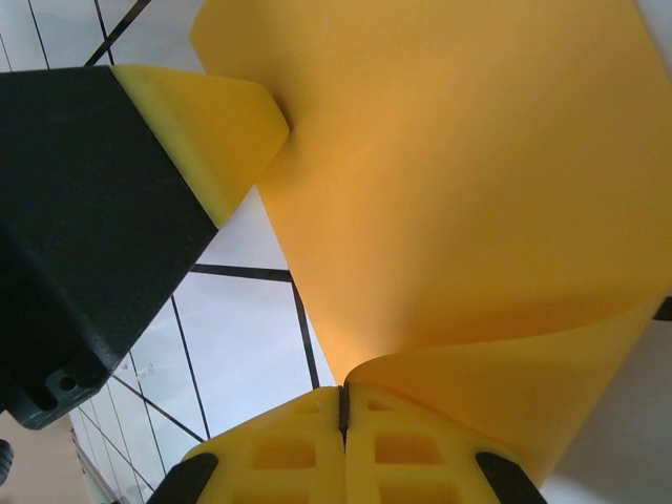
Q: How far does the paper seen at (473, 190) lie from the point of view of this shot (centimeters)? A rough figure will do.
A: approx. 8 cm
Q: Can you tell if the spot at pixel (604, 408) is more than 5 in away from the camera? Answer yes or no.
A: no
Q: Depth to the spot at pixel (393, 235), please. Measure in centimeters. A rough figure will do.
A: approx. 10 cm
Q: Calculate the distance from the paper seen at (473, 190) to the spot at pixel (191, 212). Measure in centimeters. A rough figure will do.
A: approx. 6 cm
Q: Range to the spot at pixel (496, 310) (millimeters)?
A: approx. 82 mm
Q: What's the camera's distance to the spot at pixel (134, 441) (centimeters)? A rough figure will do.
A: approx. 35 cm
